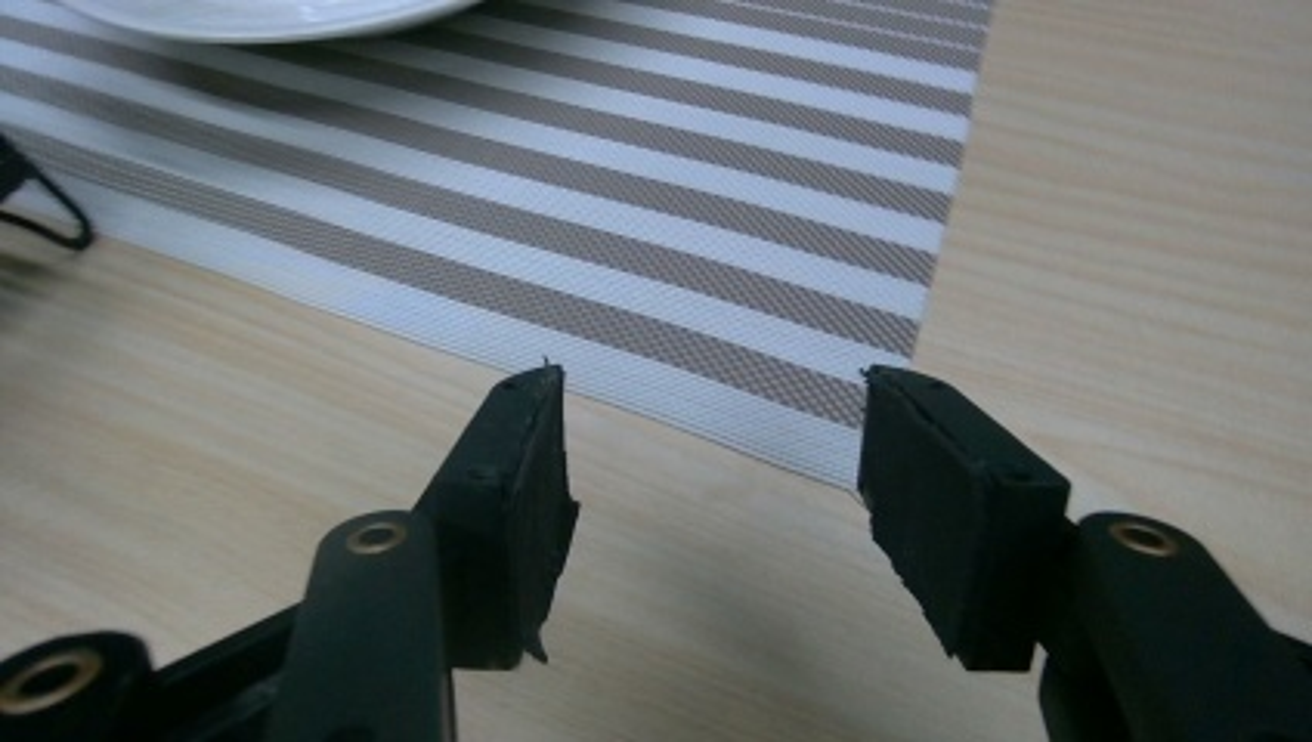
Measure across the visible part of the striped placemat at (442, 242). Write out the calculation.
Physical size ≈ 22.2 cm
Endpoints: (134, 242), (939, 242)
Size in the image = 939 - 134 = 805 px
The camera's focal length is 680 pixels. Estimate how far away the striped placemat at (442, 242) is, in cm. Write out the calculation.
Depth = focal length · physical size / size in the image = 680 · 22.2 / 805 = 18.8 cm
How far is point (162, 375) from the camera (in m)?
0.17
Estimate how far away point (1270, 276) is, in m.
0.17
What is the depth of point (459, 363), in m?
0.16
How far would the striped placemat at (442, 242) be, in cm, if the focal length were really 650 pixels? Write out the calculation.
Depth = focal length · physical size / size in the image = 650 · 22.2 / 805 = 17.9 cm
